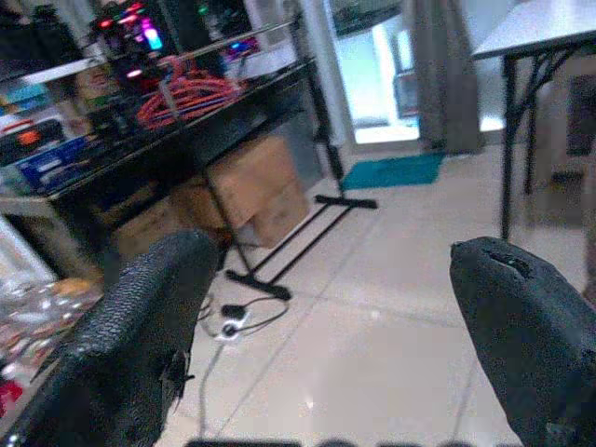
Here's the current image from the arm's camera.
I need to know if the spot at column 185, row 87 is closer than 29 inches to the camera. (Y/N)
N
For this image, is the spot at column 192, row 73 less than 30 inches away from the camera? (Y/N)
N
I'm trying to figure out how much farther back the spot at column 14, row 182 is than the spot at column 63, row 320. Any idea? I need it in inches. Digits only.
9.0
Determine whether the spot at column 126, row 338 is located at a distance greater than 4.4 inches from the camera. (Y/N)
N
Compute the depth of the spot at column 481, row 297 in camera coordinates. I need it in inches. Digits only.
3.4
